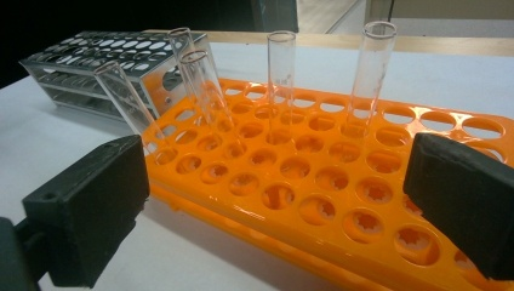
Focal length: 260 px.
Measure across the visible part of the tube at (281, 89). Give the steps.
Real size ≈ 7.0 cm
Edges: (281, 30), (281, 142)
Size in pixels = 142 - 30 = 112 px
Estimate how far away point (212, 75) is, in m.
0.144
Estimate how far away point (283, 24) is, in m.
1.831
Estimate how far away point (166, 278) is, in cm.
17.1
